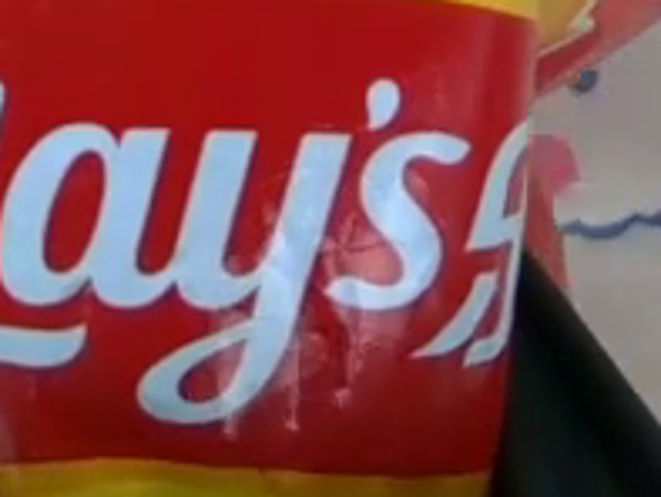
In camera coordinates, pixel (209, 136) has a depth of 7 centimetres.
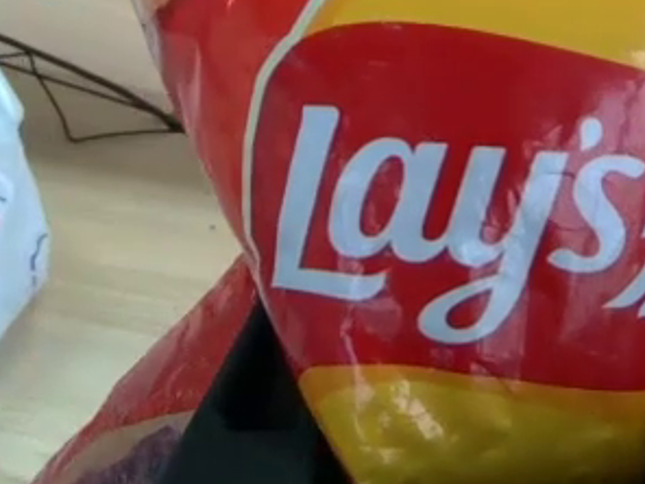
In camera coordinates, pixel (79, 16) has a depth of 58 centimetres.
